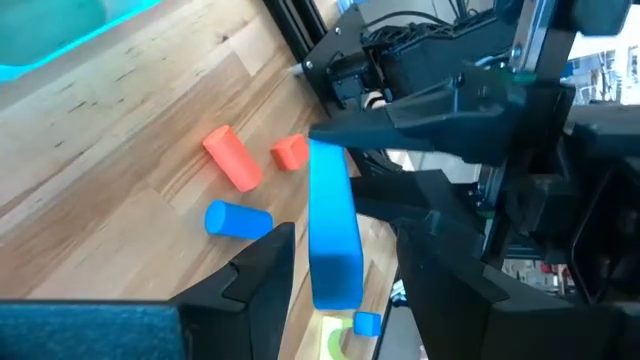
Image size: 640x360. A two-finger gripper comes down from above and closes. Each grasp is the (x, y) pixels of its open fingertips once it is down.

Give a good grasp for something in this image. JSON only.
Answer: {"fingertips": [[363, 303], [363, 342]]}

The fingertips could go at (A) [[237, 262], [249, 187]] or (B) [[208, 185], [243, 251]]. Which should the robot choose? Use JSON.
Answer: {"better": "B", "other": "blocked"}

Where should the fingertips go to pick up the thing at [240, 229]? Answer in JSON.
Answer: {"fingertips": [[200, 202], [259, 235]]}

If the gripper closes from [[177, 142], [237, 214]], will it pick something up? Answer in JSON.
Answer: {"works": false, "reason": "misses"}

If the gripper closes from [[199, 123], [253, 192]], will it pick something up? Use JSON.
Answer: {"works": true}

